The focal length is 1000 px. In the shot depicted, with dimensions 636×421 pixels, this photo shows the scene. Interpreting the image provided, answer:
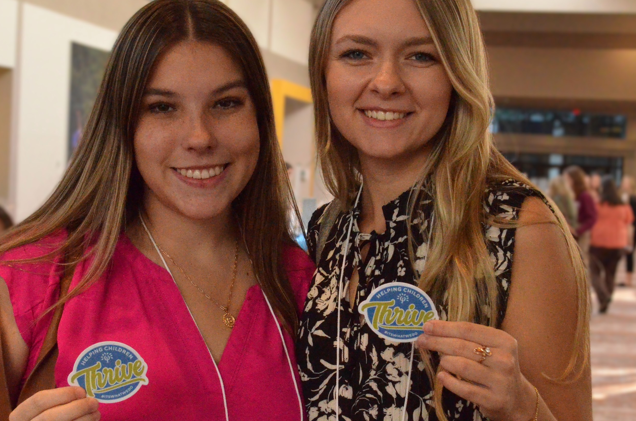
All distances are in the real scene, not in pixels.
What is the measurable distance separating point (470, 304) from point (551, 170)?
40765mm

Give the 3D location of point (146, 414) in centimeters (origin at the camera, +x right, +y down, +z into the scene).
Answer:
(-29, 35, 168)

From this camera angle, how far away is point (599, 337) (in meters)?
10.5

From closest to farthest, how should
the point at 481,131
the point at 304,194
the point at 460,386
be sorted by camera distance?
the point at 460,386 → the point at 481,131 → the point at 304,194

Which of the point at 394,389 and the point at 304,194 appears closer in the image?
the point at 394,389

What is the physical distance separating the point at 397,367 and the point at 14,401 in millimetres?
655

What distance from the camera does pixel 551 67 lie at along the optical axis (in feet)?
98.3

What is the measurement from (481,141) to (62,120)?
1268 cm

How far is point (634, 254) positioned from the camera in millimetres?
25595

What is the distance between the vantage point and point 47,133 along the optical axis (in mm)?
13429

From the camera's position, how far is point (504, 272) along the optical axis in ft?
5.53

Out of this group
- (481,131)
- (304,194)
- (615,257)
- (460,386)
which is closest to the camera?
(460,386)

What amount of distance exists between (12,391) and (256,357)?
1.39 ft

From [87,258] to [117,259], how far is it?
0.07 metres

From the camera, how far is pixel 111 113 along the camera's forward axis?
180 cm

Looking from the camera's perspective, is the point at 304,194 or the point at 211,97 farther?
the point at 304,194

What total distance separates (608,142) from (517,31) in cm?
1315

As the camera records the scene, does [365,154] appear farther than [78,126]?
No

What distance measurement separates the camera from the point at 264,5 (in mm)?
20550

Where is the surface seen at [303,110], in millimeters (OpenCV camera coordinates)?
(-341, -2337, 23268)

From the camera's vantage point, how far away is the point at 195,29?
182cm

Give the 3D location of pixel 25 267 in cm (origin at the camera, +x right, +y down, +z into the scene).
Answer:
(-50, 10, 170)

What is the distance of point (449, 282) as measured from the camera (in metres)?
1.71
